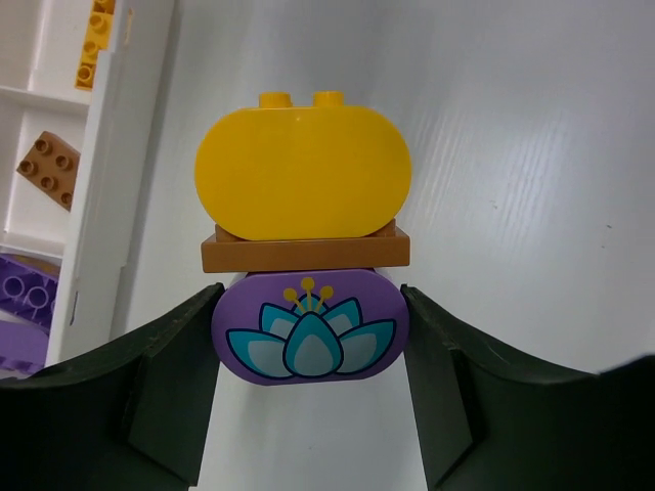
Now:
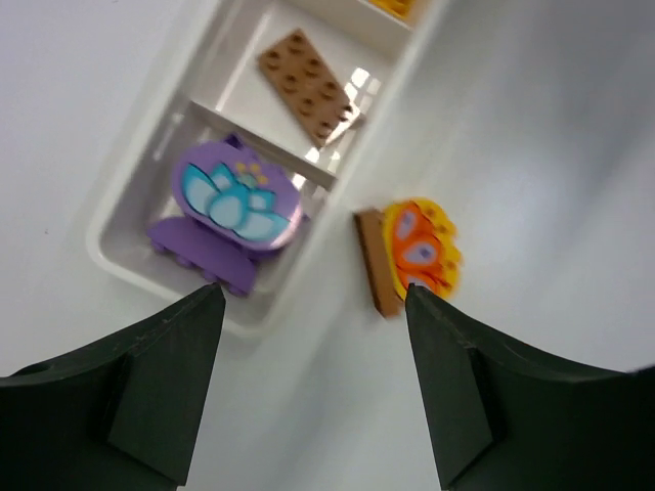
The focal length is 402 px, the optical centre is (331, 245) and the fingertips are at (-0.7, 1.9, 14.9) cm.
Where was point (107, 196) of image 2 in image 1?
out of view
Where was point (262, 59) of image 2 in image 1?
[19, 171]
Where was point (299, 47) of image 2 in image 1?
[45, 149]
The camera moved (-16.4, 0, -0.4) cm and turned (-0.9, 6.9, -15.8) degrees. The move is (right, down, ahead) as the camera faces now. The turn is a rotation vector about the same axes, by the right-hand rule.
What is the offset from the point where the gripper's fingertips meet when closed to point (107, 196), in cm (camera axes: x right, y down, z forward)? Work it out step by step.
In image 1: out of view, so can't triangulate
Estimated depth ≈ 18.3 cm
Right of the camera = (x - centre x) * depth / focal length = (107 - 331) * 18.3 / 402 = -10.2 cm
Down from the camera = (y - centre y) * depth / focal length = (196 - 245) * 18.3 / 402 = -2.2 cm
From the fingertips = (right, down, depth) - fingertips = (-10.2, -2.2, 18.3) - (-0.7, 1.9, 14.9) = (-9.5, -4.1, 3.4) cm
Between the fingers? no
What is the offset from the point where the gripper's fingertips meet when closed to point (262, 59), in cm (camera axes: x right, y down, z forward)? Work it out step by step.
In image 1: (19, 171)
Lens distortion: small
Corrected for the turn = (19, 171) rotated by (0.9, -6.9, 15.8) degrees = (-30, 58)
Shift in x = -30 - 262 = -292 px
Pixels from centre = -30 - 331 = -361 px
Depth = (focal length * move right - pixels from centre * move ahead) / shift = (402 * (-16.4) - (-361) * (-0.4)) / (-292) = (-6592.8 - 144.4) / (-292) = -6737.2 / (-292) = 23.1 cm
Right of the camera = (x - centre x) * depth / focal length = (262 - 331) * 23.1 / 402 = -4.0 cm
Down from the camera = (y - centre y) * depth / focal length = (59 - 245) * 23.1 / 402 = -10.7 cm
From the fingertips = (right, down, depth) - fingertips = (-4.0, -10.7, 23.1) - (-0.7, 1.9, 14.9) = (-3.3, -12.6, 8.2) cm
Between the fingers? no
